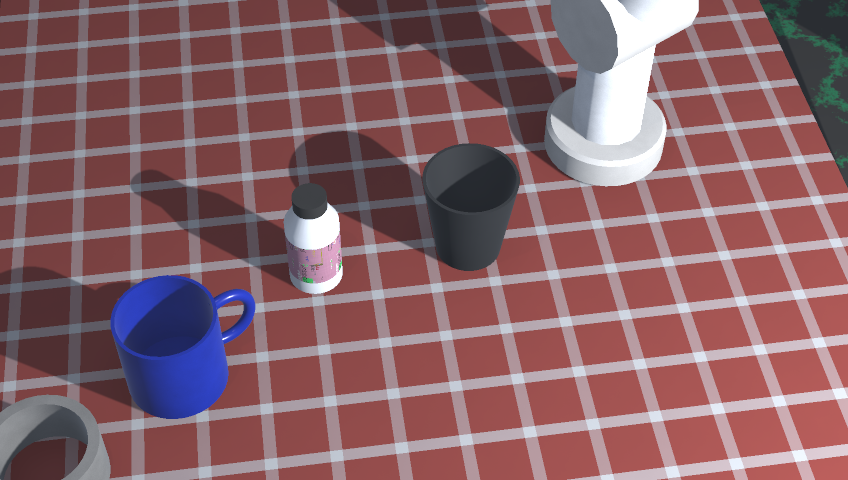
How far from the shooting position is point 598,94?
1.224 m

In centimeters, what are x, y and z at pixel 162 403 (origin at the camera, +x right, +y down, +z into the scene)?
(-21.4, 13.4, 109.4)

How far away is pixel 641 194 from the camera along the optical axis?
1.275m

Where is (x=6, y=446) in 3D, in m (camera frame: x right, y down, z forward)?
(-0.334, 0.165, 1.070)

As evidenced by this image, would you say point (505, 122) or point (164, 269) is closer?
point (164, 269)

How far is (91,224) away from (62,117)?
0.493 ft

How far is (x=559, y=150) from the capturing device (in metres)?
1.273

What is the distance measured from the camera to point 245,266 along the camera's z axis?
3.990 feet

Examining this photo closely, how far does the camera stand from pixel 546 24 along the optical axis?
4.698 feet

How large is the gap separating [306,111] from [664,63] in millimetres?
376

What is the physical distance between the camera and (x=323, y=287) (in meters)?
1.192

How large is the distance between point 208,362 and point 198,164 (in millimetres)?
281

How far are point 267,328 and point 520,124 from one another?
34.4 centimetres

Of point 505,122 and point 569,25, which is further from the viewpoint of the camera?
point 505,122

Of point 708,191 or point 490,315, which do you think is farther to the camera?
point 708,191

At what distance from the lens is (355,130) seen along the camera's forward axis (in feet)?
4.358

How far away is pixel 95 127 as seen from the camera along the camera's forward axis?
133.0 cm
